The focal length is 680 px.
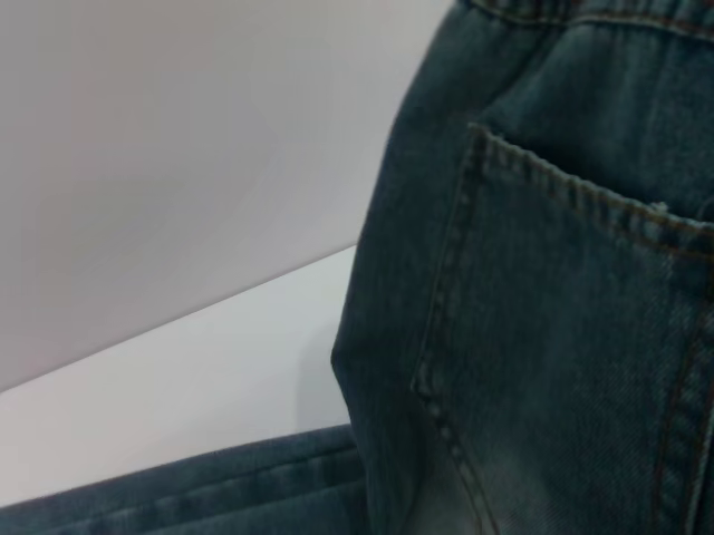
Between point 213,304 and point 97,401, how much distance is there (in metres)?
0.091

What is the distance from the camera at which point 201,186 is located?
35.8cm

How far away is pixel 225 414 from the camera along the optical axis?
0.314m

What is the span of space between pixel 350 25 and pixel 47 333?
0.743 feet

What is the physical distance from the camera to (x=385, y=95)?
1.374ft

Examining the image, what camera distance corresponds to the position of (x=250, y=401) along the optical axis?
12.64 inches

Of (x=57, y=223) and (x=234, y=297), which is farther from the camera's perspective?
(x=234, y=297)

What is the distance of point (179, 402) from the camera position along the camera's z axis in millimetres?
322

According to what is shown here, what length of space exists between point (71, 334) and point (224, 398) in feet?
0.292

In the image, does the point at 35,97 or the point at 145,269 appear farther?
the point at 145,269

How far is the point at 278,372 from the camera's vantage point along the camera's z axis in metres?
0.341

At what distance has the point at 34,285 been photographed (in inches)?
12.71

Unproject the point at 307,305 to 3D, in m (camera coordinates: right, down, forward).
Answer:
(-0.025, 0.021, 0.394)

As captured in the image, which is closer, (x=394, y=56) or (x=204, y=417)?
(x=204, y=417)

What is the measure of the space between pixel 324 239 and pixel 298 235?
2.3 cm

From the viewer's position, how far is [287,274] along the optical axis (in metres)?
0.421

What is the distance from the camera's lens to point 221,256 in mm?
388

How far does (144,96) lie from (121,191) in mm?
47

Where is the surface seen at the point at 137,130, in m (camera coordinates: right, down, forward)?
(-0.099, -0.066, 0.320)

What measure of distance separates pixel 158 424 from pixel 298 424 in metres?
0.063

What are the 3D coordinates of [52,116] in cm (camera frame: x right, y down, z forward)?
(-12.7, -6.6, 29.3)
